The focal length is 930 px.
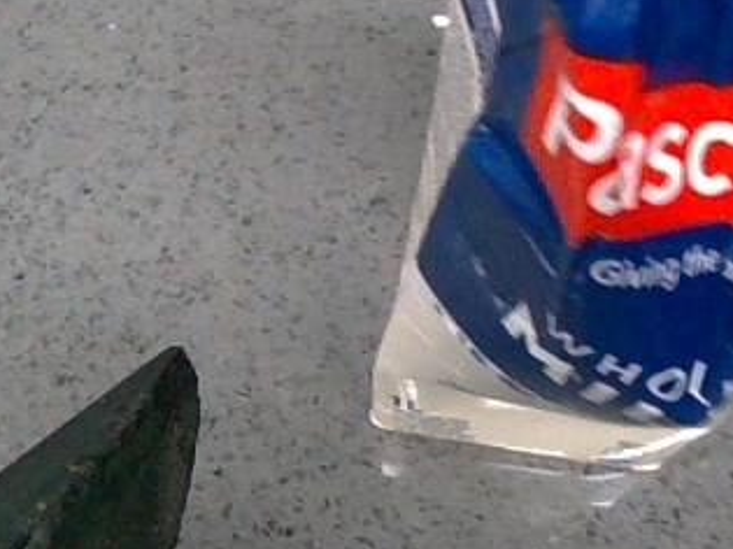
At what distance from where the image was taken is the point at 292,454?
23.3 centimetres

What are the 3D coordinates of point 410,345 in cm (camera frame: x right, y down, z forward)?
(0.8, 1.2, 15.5)

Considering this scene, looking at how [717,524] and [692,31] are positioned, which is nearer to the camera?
[692,31]

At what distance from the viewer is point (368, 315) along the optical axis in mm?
248

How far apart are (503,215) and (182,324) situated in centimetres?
16.1

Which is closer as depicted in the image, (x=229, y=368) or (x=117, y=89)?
(x=229, y=368)

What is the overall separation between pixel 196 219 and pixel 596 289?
18.5 cm

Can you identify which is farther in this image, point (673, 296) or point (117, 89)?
point (117, 89)

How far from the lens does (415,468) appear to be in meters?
0.231

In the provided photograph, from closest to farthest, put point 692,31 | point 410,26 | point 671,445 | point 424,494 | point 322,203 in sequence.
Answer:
point 692,31, point 671,445, point 424,494, point 322,203, point 410,26

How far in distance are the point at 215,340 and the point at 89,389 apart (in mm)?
32

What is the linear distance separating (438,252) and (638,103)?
5.1cm

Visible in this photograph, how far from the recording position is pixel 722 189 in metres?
0.085

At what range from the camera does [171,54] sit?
0.932ft

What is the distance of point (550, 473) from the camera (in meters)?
0.229

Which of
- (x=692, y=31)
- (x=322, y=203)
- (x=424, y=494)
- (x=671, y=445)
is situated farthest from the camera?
(x=322, y=203)

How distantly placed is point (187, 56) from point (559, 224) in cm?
21.6

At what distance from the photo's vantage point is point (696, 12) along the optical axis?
0.243 feet

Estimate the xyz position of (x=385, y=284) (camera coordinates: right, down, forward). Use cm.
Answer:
(0.5, 0.3, 25.1)

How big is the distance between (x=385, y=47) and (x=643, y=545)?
16.1 cm

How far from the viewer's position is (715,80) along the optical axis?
0.079 m

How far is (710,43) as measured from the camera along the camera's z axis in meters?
0.076

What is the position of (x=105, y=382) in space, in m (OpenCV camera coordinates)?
(-0.063, 0.026, 0.242)
